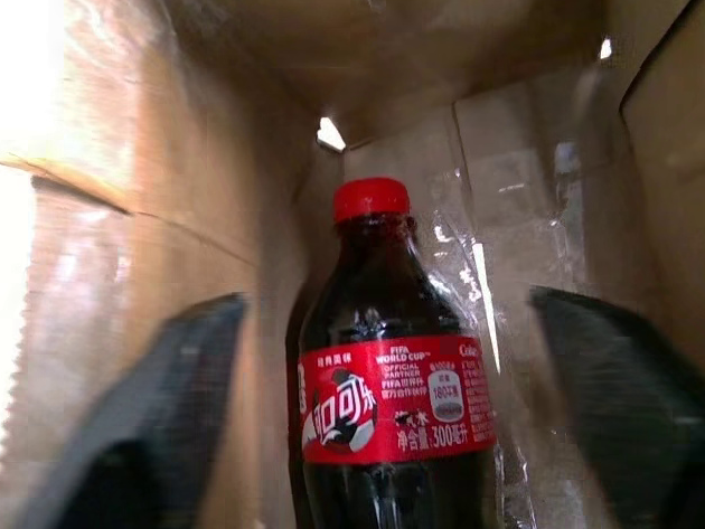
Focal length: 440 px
> Which is the more faraway one, the surface at <376, 88> or the surface at <508, 507>? Reply in plain English.
Ranking the surface at <376, 88> and the surface at <508, 507> by depth, the farther comes out as the surface at <376, 88>.
> Is the surface at <358, 438> at a shallower depth than the surface at <519, 93>?
Yes
> Compare the surface at <271, 69> with the surface at <393, 149>: which one is closer to the camera? Reply in plain English.
Comparing the surface at <271, 69> and the surface at <393, 149>, the smaller distance from the camera belongs to the surface at <271, 69>.
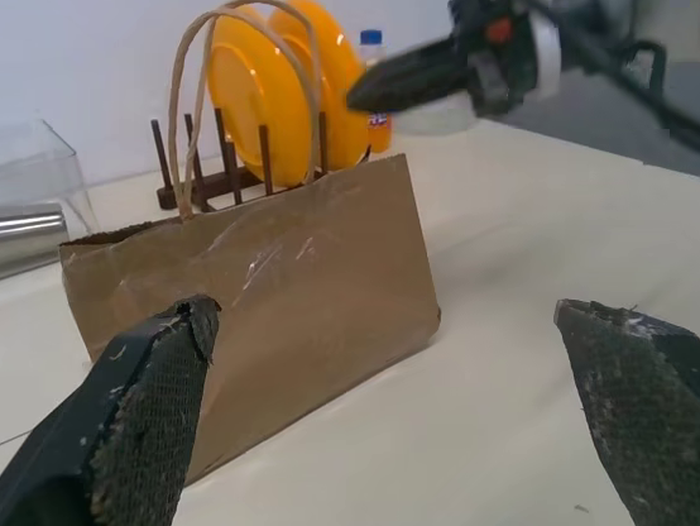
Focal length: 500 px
> Which is the more faraway one, the surface at <128, 511> or the surface at <202, 465>? Reply in plain English.
Ranking the surface at <128, 511> and the surface at <202, 465> by depth, the farther comes out as the surface at <202, 465>.
> Is the surface at <63, 412> at a shallower depth than the surface at <604, 412>?
Yes
> Compare the surface at <248, 55> with the surface at <293, 311>: which one is closer to the camera? Reply in plain English.
Comparing the surface at <248, 55> and the surface at <293, 311>, the smaller distance from the camera belongs to the surface at <293, 311>.
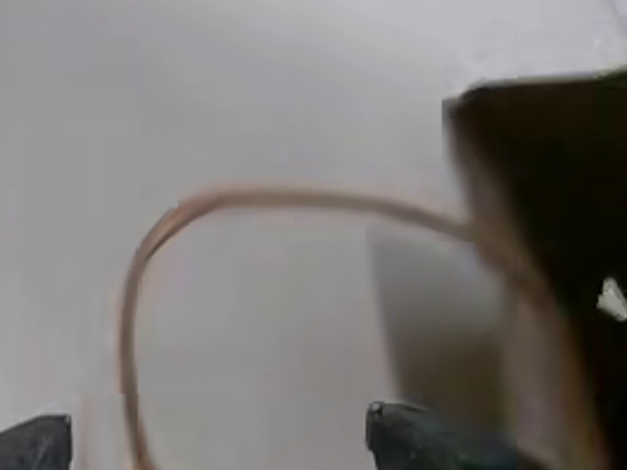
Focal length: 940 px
> Which is the more faraway one, the surface at <400, 245> or the surface at <55, 361>? Reply in plain English.
Ranking the surface at <400, 245> and the surface at <55, 361> by depth, the farther comes out as the surface at <400, 245>.
> Is the surface at <400, 293> at a shallower depth than the surface at <91, 290>?
No
> Compare the surface at <119, 402> with the surface at <181, 233>: which one is closer to the camera? Reply in plain English.
Comparing the surface at <119, 402> and the surface at <181, 233>, the smaller distance from the camera belongs to the surface at <119, 402>.
